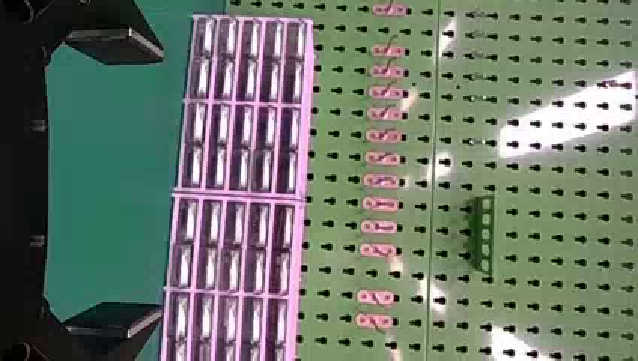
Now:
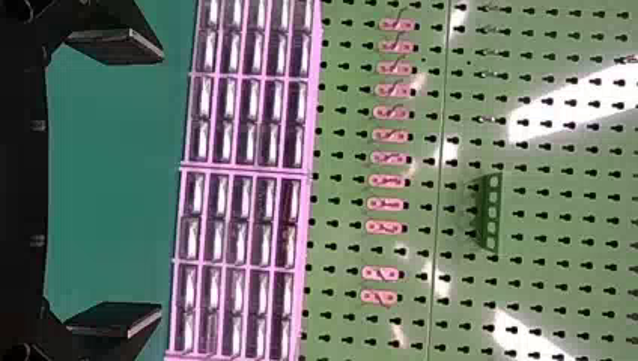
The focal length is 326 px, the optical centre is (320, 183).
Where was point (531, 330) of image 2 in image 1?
[528, 352]
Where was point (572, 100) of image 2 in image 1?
[559, 122]
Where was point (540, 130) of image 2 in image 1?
[530, 151]
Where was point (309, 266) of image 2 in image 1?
[303, 291]
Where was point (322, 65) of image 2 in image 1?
[315, 89]
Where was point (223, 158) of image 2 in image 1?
[216, 184]
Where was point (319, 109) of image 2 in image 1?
[312, 132]
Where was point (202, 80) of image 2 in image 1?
[196, 106]
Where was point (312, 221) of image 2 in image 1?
[306, 245]
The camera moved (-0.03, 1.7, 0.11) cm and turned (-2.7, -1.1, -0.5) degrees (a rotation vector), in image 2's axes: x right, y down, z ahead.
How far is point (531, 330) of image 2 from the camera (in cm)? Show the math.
In image 1: (528, 352)
Lens distortion: small
Without the rotation = (528, 352) rotated by (2.7, 1.1, 0.5) degrees = (531, 337)
Shift in y = 337 - 330 = 7 px, too small to triangulate
Depth by eye ≈ 69.3 cm
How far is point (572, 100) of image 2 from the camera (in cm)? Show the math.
In image 1: (559, 122)
Lens distortion: small
Without the rotation = (559, 122) rotated by (2.7, 1.1, 0.5) degrees = (572, 107)
Shift in y = 107 - 100 = 7 px, too small to triangulate
Depth by eye ≈ 69.9 cm
